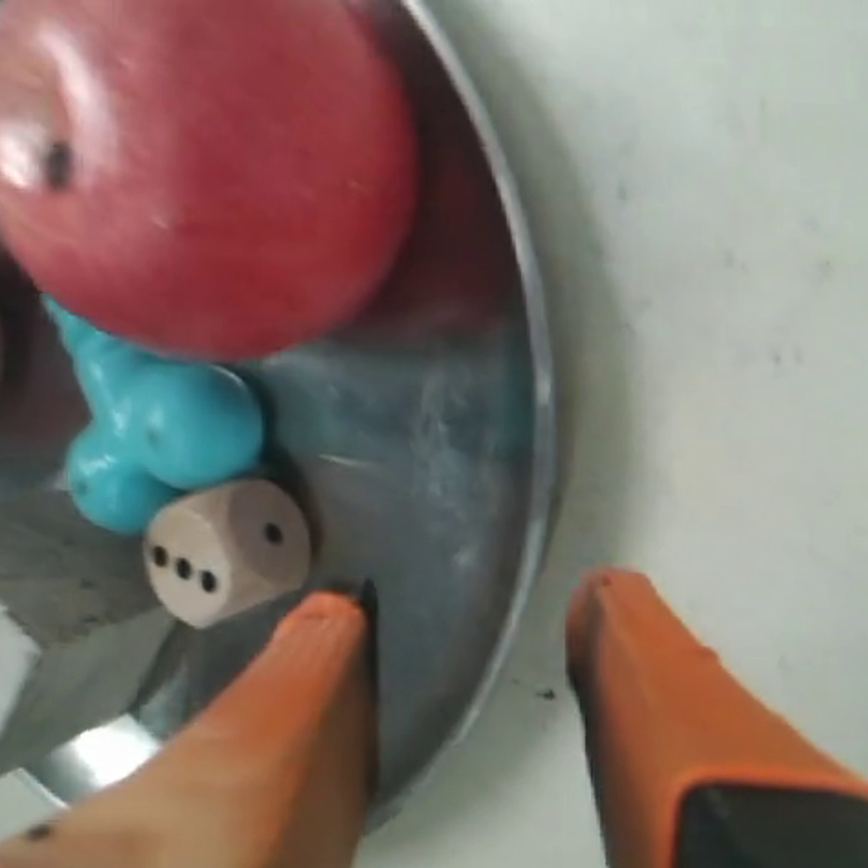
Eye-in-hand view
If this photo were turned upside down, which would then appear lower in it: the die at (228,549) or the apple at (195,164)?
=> the apple
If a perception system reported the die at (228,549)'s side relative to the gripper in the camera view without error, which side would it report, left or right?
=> left
